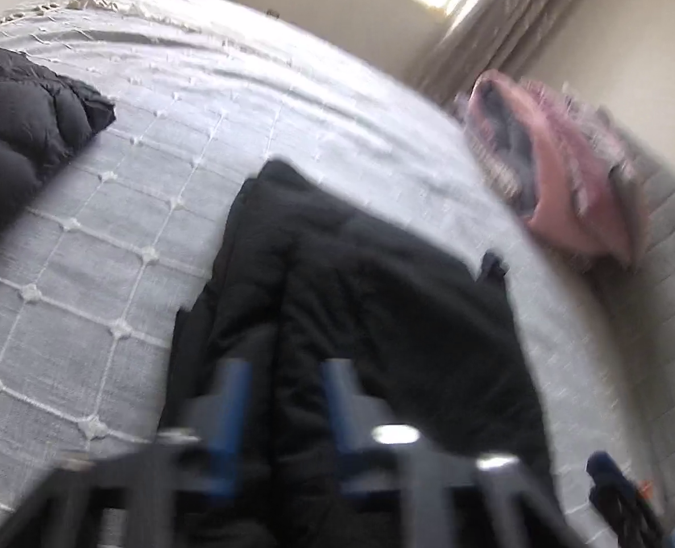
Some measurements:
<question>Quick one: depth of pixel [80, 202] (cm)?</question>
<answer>19.1 cm</answer>
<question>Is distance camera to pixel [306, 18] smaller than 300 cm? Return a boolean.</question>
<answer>true</answer>
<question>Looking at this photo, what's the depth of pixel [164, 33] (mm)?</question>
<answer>432 mm</answer>
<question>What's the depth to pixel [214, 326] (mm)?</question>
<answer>166 mm</answer>
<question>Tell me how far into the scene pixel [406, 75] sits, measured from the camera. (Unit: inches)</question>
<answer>73.2 in</answer>
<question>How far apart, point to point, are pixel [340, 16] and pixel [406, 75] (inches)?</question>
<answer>21.0 in</answer>
